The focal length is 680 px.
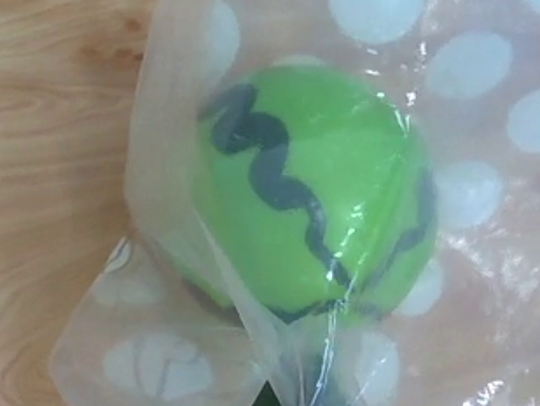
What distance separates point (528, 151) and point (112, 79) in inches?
7.06

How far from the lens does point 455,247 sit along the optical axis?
0.928ft

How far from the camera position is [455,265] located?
28.3 centimetres

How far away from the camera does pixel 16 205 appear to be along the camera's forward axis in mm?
228

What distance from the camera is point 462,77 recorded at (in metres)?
0.290

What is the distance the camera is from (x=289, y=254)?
0.187 metres

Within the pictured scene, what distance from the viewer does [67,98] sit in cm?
23.9

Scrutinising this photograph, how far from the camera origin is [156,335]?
0.229m

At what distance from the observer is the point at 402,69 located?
0.280m

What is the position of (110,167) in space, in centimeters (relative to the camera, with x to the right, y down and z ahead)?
(-5.5, -1.2, 24.2)

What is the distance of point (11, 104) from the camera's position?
23.2cm

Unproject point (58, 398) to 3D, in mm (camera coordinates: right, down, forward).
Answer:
(-70, 65, 225)

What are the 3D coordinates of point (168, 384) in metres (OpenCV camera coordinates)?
(-0.035, 0.062, 0.230)
